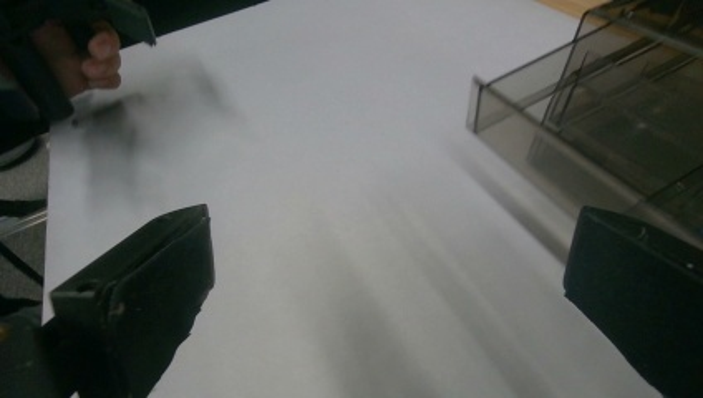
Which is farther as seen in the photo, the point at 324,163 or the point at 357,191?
the point at 324,163

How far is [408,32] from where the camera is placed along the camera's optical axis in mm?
375

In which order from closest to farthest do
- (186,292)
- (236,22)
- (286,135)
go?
1. (186,292)
2. (286,135)
3. (236,22)

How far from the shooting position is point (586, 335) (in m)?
0.177

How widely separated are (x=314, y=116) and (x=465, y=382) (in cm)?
22.5

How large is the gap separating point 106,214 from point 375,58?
0.268 m

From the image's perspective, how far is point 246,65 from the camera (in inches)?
14.61

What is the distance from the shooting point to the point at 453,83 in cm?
31.2

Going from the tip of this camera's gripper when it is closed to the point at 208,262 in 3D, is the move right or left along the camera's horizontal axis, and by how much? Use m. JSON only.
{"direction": "left", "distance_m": 0.042}

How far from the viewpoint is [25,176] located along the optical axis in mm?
1287

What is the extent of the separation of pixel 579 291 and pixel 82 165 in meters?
0.363

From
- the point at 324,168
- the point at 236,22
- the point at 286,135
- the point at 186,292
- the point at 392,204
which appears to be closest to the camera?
the point at 186,292

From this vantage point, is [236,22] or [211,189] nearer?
[211,189]

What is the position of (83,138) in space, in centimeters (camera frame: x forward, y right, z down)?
(32.9, -24.6, -5.7)

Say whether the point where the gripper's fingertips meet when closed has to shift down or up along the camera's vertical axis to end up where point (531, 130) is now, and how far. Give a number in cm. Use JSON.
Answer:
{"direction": "up", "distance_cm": 3.5}

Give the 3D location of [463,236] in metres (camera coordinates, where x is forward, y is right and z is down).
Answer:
(0.220, 0.069, 0.022)

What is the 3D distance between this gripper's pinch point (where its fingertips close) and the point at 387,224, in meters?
0.120

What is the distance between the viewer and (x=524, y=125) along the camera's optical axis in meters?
0.141

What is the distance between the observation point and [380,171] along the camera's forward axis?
0.853 ft

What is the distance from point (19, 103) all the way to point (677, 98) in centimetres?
32.6

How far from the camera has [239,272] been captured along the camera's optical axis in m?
0.223

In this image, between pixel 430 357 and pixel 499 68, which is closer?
pixel 430 357

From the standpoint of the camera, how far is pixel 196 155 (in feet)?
0.969

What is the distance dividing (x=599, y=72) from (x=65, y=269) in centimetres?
33.6

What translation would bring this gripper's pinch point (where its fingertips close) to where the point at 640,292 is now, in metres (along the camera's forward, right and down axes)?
(-0.044, 0.047, 0.010)

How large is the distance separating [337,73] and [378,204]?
16.2cm

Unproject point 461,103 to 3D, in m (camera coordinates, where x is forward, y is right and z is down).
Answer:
(0.295, 0.092, -0.079)
